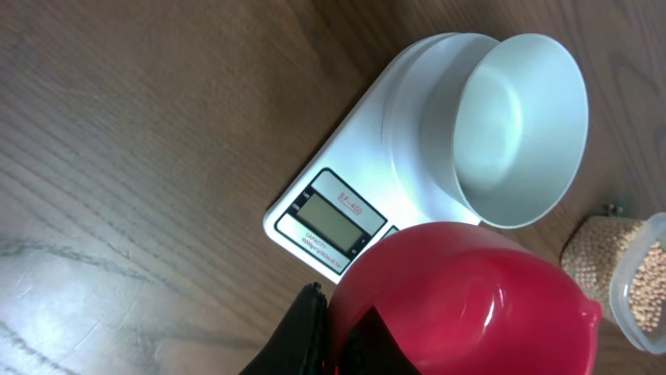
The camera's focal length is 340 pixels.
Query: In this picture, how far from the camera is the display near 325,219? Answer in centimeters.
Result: 23.7 centimetres.
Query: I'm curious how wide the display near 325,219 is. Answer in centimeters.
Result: 1.8 centimetres.
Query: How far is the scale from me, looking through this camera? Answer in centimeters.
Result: 24.1 centimetres.
